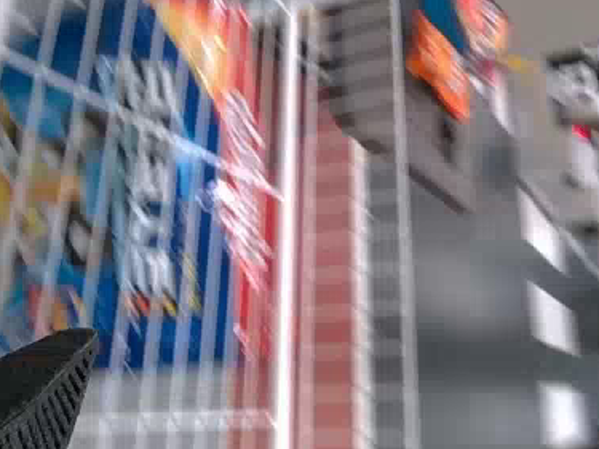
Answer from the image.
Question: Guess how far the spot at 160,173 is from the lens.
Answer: 17.0 in

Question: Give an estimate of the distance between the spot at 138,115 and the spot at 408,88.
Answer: 36.7 in

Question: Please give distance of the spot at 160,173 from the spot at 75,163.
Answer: 2.3 in

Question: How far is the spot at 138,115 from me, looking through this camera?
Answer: 17.1 in

